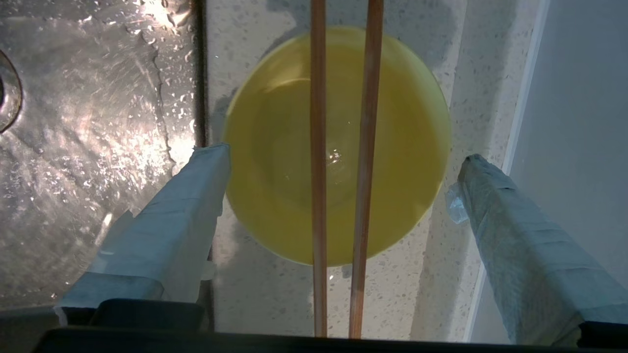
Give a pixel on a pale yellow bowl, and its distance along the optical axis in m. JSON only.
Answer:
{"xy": [338, 147], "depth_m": 0.203}

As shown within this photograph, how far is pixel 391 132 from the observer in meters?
0.189

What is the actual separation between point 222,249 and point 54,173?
0.301m

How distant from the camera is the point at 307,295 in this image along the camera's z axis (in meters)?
0.246

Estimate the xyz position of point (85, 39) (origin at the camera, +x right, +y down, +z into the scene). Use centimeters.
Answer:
(-25.7, -15.5, 34.9)

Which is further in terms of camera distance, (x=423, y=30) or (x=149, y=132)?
(x=149, y=132)

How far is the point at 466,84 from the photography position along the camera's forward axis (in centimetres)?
21.0

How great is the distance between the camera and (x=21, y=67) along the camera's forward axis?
343 millimetres

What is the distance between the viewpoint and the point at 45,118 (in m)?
0.362

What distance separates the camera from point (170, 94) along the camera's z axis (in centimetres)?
38.8

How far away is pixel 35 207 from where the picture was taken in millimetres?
389

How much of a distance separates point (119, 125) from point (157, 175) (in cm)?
7.4

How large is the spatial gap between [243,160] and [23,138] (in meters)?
0.352

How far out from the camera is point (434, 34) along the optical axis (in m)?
0.206

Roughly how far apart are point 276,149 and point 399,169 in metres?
0.075

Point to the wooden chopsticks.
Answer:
(365,147)

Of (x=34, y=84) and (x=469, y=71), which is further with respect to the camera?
(x=34, y=84)

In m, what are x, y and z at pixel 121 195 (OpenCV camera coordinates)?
(-0.253, 0.023, 0.411)
